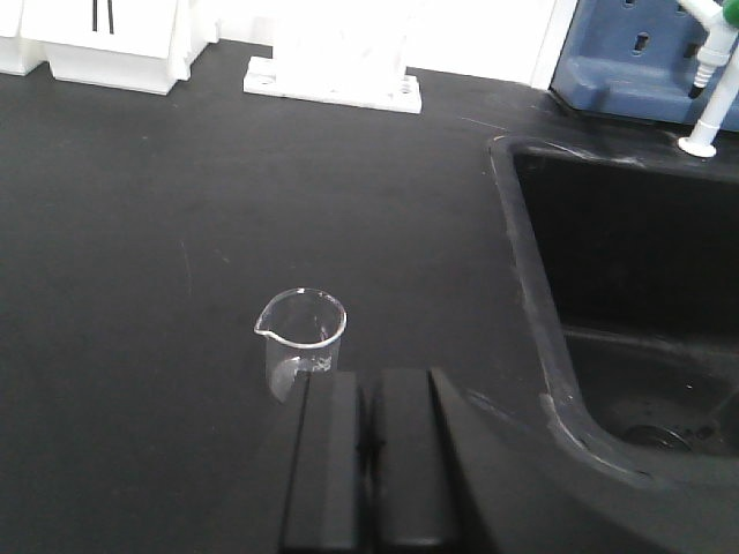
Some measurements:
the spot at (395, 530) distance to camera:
0.078 meters.
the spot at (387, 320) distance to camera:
0.426 meters.
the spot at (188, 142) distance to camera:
0.587 meters.
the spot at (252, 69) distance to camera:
0.722 meters.
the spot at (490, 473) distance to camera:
0.082 meters.
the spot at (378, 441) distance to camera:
0.096 meters.
